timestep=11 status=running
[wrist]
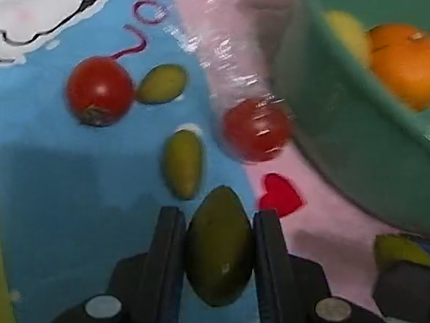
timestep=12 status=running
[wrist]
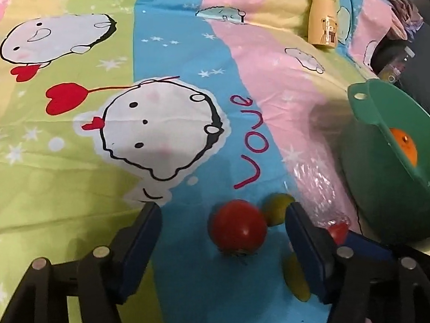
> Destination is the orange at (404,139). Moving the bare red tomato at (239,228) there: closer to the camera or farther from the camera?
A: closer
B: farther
B
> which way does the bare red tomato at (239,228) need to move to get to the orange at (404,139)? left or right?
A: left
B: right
B
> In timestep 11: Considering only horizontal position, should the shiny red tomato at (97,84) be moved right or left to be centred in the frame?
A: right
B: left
A
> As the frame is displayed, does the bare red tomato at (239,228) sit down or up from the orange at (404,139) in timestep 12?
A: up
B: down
B
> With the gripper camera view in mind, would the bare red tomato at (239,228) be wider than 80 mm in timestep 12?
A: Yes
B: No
B
